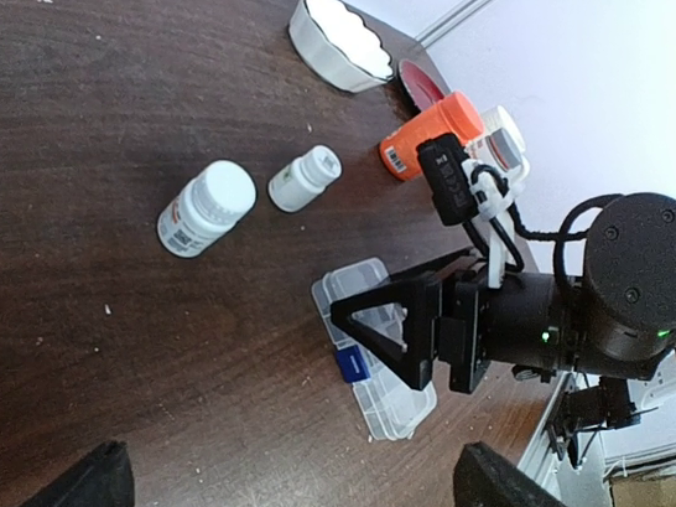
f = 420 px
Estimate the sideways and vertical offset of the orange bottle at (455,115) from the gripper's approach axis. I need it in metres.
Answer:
0.154 metres to the right and 0.059 metres up
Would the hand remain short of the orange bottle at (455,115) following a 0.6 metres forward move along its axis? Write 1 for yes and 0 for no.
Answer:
0
